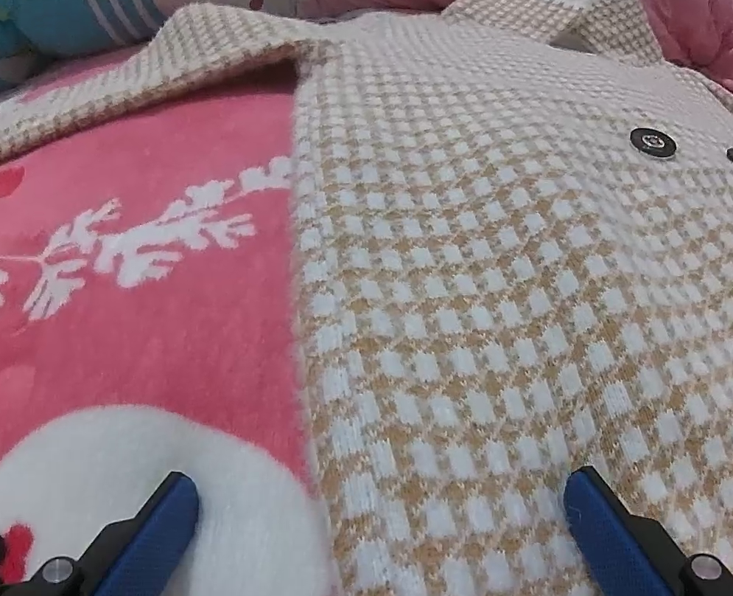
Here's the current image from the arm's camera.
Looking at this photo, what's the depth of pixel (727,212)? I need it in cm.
16.0 centimeters or so.

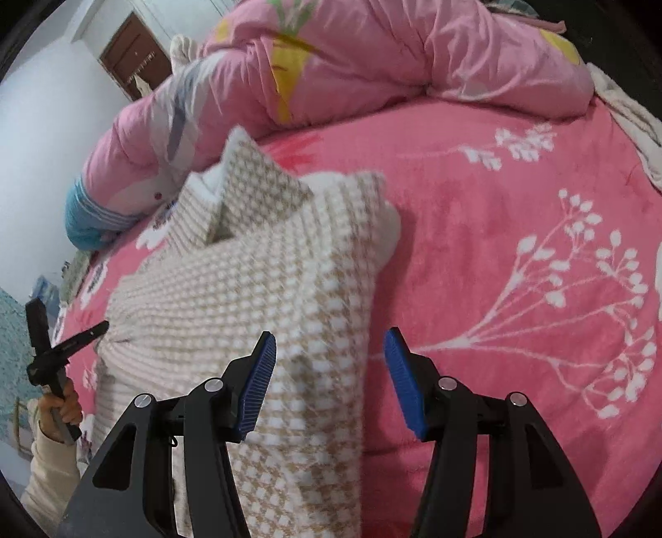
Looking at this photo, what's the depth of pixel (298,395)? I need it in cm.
12.4 centimeters or so.

